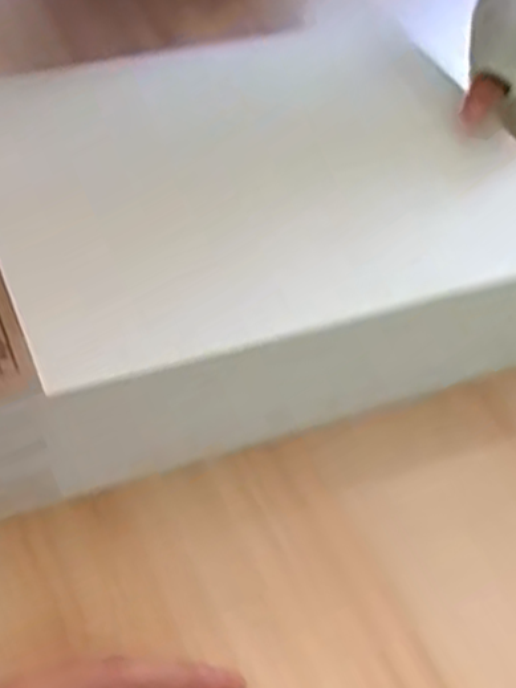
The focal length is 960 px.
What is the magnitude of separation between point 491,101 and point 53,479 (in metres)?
0.34

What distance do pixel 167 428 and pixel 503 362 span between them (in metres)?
0.20

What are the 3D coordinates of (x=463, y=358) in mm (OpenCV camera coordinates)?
(110, 8, 526)

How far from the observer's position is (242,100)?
23.78 inches

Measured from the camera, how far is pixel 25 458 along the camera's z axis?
1.433 feet

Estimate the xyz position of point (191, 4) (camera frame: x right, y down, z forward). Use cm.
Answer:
(-6.4, -32.3, 91.7)

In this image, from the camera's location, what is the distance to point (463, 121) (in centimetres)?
58.3

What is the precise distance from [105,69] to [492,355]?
29.5cm

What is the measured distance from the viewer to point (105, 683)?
381 millimetres

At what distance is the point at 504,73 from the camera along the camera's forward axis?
57.6 centimetres

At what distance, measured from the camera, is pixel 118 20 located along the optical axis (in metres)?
0.90

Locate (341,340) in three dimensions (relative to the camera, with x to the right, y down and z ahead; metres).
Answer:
(0.041, -0.002, 0.476)

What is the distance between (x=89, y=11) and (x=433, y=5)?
332 millimetres

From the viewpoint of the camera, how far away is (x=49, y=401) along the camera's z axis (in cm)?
41.9

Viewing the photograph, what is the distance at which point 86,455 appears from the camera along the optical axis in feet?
1.49

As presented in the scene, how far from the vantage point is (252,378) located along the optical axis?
0.47m
